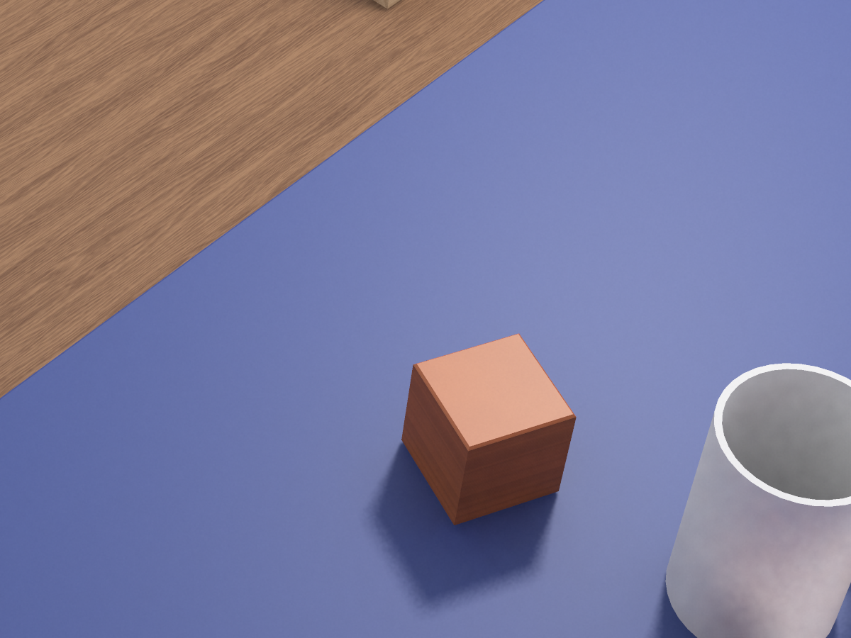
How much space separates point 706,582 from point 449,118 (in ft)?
1.018

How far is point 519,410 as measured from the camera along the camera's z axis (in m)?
0.896

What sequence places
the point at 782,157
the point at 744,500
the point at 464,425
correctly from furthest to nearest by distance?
the point at 782,157 > the point at 464,425 > the point at 744,500

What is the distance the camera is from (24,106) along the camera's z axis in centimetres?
237.3

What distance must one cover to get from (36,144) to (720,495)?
1602 mm

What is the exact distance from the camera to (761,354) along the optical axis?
100.0cm

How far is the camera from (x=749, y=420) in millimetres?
878

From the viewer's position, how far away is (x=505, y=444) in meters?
0.889

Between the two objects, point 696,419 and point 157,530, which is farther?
point 696,419

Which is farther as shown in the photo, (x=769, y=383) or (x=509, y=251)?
(x=509, y=251)

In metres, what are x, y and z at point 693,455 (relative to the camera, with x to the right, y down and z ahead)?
(0.113, 0.058, 0.955)

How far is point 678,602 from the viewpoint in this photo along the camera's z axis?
89.2cm

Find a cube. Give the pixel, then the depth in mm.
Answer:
(487, 428), 888 mm

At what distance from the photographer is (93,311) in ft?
7.159

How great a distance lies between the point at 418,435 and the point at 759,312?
0.187m

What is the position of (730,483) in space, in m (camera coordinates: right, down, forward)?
(0.112, 0.060, 0.830)

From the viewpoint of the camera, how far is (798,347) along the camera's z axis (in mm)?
1006

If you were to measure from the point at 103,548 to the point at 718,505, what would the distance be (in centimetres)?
24.0
